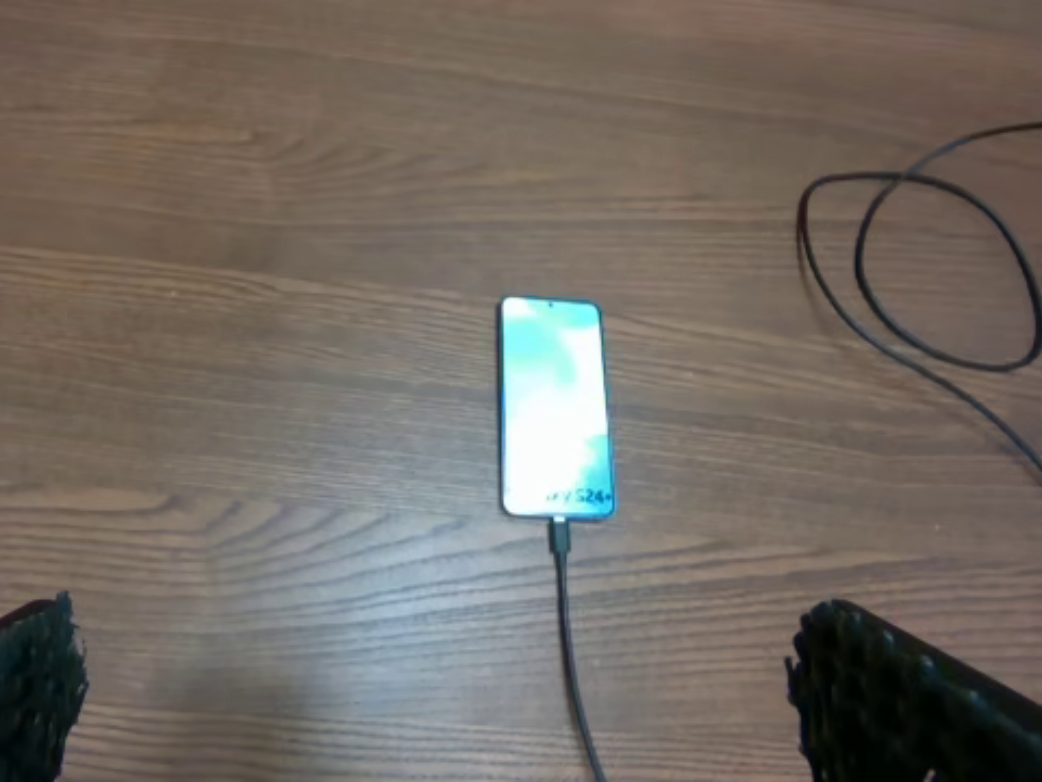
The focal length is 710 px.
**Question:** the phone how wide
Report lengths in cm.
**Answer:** ~7.4 centimeters

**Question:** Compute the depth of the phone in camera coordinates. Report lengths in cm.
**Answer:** ~47.2 centimeters

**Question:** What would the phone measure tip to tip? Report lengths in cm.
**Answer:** ~15.4 centimeters

